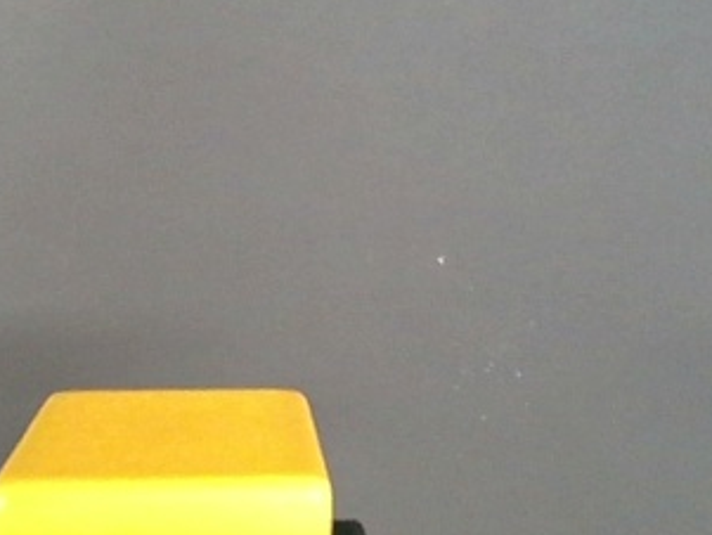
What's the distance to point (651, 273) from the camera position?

It's about 0.566m away.

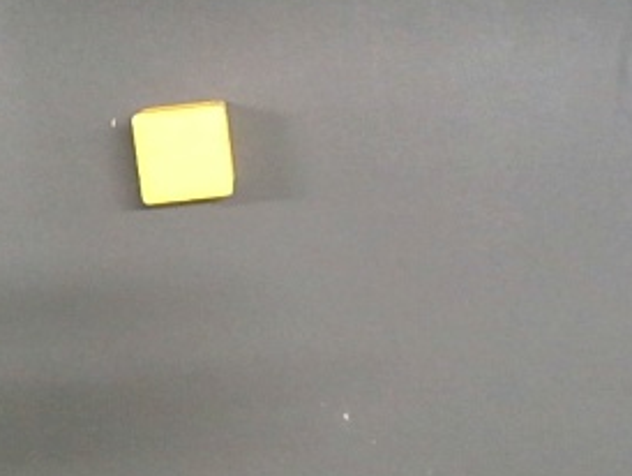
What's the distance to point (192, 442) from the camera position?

It's about 0.570m away.

